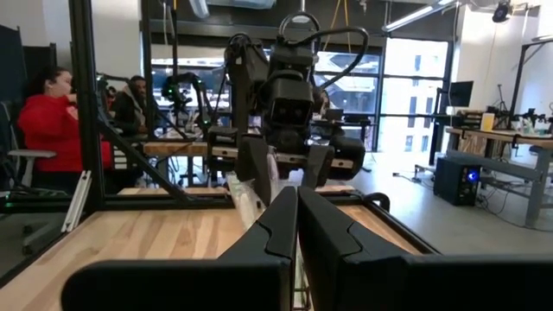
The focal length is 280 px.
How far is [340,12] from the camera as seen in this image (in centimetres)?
429.6

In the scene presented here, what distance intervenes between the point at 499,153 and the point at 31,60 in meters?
5.435

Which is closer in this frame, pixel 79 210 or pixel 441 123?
pixel 79 210

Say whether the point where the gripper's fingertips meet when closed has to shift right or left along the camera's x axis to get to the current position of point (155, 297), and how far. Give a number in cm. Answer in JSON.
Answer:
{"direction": "left", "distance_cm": 2.6}

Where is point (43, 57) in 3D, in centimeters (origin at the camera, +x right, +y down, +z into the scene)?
(-264.3, -108.9, 318.8)

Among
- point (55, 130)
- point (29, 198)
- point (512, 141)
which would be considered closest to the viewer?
point (29, 198)

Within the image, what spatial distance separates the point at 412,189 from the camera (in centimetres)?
338.9

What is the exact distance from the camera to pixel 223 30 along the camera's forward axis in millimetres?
4023

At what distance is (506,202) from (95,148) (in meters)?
3.595

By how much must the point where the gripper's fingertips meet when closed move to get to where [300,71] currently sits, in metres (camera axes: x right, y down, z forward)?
(0.018, -0.109, 0.205)

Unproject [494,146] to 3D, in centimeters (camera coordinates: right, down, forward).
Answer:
(256.3, -7.5, 325.5)

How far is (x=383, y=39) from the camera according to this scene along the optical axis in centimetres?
452.1

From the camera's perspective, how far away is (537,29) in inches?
181.85

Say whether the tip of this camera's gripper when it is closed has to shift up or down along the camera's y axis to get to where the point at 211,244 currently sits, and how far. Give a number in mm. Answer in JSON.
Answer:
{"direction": "down", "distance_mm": 168}

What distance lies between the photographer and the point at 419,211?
2.759 metres

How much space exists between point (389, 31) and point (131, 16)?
374.4cm

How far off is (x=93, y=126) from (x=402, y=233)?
0.758m

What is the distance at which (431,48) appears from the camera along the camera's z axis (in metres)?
4.643

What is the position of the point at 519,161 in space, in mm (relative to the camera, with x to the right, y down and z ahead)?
(2552, 96, 2908)

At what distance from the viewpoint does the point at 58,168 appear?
180.2 cm

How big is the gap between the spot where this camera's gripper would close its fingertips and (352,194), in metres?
0.762

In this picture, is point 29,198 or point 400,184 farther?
point 400,184

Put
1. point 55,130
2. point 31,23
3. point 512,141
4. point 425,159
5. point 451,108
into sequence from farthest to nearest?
1. point 425,159
2. point 451,108
3. point 31,23
4. point 512,141
5. point 55,130

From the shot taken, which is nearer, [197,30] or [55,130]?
[55,130]

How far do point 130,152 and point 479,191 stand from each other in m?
3.530

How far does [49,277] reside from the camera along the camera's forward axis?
44.9 centimetres

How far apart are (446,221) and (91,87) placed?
9.343 ft
